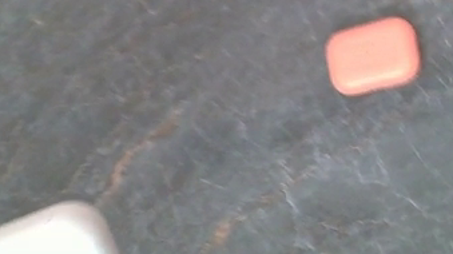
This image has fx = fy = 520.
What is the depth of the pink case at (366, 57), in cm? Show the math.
Real size ≈ 6.0 cm
Edges: (328, 66), (419, 46)
Size in the image = √((419 − 328)² + (66 − 46)²) = 93 px
Distance = focal length × real size / size in the image = 520 × 6.0 / 93 = 33.5 cm
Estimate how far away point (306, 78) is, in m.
0.380
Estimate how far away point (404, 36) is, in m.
0.333
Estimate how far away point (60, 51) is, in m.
0.502
